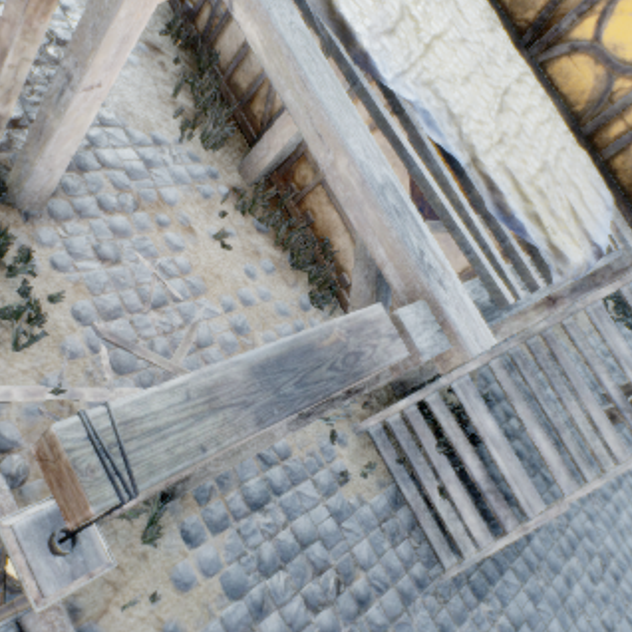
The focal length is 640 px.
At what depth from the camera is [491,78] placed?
179 inches

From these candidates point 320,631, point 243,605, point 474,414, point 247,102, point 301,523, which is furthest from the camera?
point 247,102

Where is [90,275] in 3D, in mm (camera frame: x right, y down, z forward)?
(-1970, -349, 5446)

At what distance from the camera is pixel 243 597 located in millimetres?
4937

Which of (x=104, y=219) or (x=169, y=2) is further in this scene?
(x=169, y=2)

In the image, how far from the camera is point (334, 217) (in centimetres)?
718

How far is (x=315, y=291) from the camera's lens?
7.04 m

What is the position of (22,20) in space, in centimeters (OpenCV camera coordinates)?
(-169, -169, 364)

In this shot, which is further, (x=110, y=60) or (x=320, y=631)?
(x=320, y=631)

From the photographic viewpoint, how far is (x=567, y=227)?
4.14 meters

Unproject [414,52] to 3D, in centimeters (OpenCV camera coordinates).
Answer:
(57, -156, 388)

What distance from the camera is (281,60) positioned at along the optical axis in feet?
10.5

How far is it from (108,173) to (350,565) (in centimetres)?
434

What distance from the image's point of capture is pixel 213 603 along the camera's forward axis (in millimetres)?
4761

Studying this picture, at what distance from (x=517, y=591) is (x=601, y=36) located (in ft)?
18.1

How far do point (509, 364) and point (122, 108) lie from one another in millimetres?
6097

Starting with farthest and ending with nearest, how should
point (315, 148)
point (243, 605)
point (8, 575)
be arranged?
point (243, 605) > point (315, 148) > point (8, 575)

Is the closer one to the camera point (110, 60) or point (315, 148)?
point (315, 148)

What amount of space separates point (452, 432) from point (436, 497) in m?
0.70

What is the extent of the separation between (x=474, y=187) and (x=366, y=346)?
1.66 meters

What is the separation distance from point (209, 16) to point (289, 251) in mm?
3009

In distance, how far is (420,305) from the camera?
2.94 m

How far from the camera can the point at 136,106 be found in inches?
268
